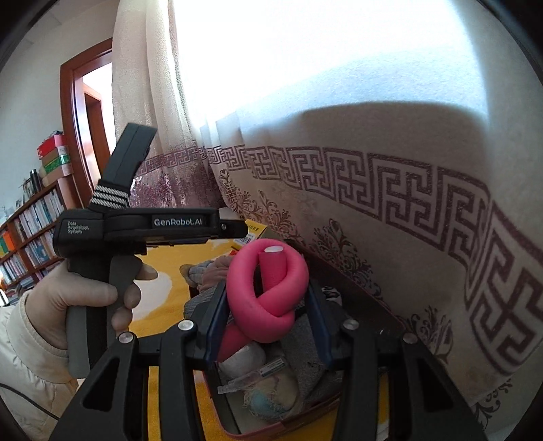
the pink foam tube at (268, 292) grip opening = 1.3 inches
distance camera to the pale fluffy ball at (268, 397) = 5.0 inches
